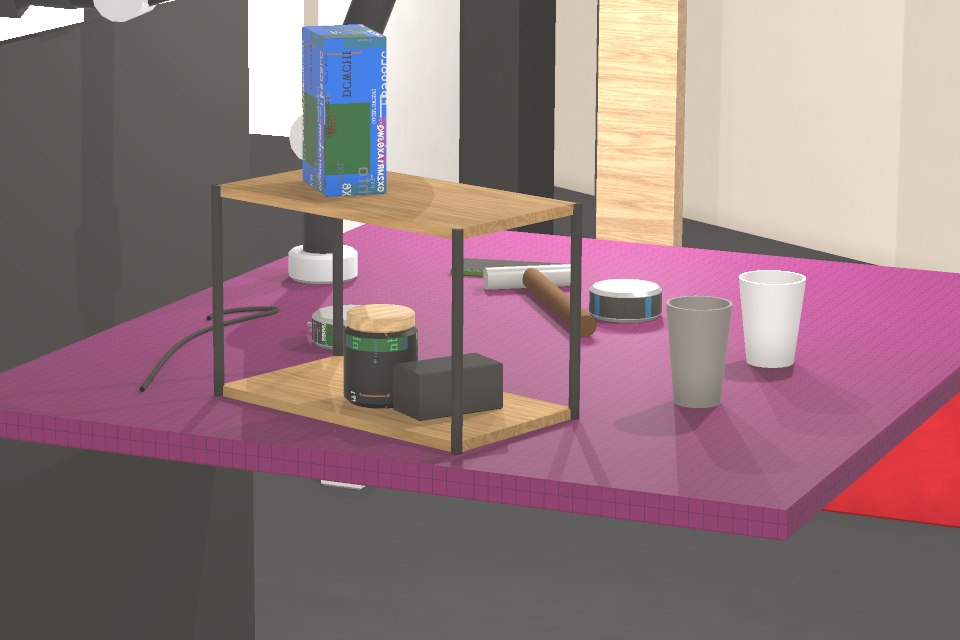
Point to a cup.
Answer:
[698,348]

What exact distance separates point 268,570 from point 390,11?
1375 mm

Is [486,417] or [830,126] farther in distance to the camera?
[830,126]

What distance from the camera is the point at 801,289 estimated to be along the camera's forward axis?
11.087 ft

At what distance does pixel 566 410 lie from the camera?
3169 millimetres

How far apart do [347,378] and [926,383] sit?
2.078 ft

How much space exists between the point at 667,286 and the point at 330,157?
758mm

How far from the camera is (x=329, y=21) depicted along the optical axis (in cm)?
512.3

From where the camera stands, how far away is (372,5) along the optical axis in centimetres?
371.1

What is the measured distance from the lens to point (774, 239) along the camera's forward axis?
7.358m

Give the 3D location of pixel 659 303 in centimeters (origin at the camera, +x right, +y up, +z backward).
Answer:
(20.9, 1.9, -361.5)

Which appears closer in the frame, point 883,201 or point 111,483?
point 111,483

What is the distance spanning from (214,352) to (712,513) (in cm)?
62.5

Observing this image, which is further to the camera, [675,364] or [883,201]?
[883,201]

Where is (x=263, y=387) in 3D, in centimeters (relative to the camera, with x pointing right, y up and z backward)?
(-22.7, -7.1, -325.1)

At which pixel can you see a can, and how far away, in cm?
[625, 300], 358.9 cm

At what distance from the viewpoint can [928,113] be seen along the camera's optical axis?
689.3 cm

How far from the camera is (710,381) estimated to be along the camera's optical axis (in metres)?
3.217

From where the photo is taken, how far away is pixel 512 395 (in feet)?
10.581
